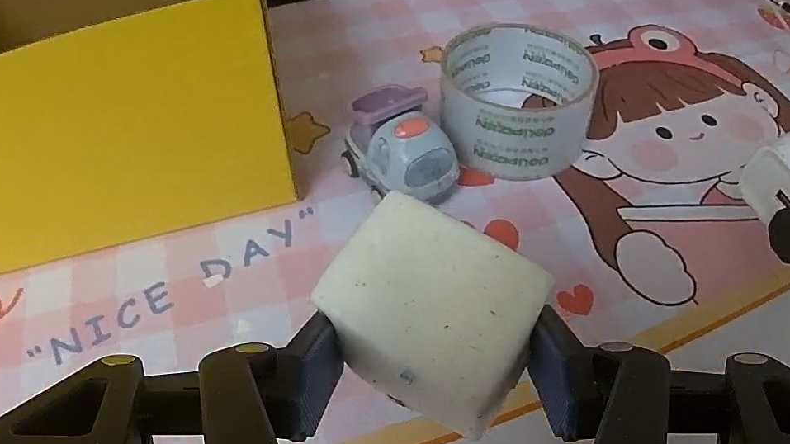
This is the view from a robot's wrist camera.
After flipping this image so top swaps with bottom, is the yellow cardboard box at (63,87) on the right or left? left
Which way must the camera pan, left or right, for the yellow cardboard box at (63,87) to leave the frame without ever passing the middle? right
